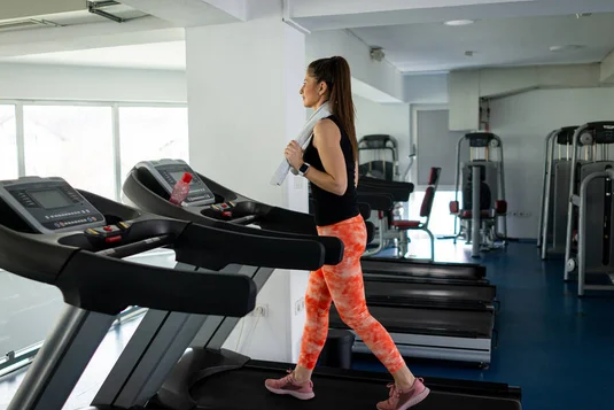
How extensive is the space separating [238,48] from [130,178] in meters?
1.38

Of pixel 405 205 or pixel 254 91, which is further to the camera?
pixel 405 205

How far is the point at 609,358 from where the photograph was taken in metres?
3.99

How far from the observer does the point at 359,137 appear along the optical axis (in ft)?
32.3

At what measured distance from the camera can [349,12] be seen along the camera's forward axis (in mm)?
3384

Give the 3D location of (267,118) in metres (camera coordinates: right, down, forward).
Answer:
(-0.23, -0.50, 3.59)

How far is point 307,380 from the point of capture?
291cm

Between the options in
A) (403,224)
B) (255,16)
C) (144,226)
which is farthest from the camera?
(403,224)

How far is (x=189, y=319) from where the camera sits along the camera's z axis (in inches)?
91.8

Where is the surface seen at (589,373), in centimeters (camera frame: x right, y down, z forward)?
(168, 101, 372)

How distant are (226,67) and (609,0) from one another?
82.3 inches

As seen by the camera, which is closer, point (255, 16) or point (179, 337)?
point (179, 337)

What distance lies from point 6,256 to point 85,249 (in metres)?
0.20

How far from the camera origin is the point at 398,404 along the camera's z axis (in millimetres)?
2752

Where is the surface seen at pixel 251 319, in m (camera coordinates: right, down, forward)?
(-0.33, 0.69, 3.74)

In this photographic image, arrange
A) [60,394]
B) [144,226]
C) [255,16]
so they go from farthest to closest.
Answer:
[255,16]
[144,226]
[60,394]

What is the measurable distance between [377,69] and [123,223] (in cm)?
579

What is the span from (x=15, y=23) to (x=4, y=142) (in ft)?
9.93

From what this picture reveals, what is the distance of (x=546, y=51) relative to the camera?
744 centimetres

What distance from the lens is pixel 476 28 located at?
5.98 m

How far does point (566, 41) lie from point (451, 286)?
3.42 metres

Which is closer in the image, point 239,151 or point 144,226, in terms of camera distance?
point 144,226

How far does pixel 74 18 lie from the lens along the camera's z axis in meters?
3.78
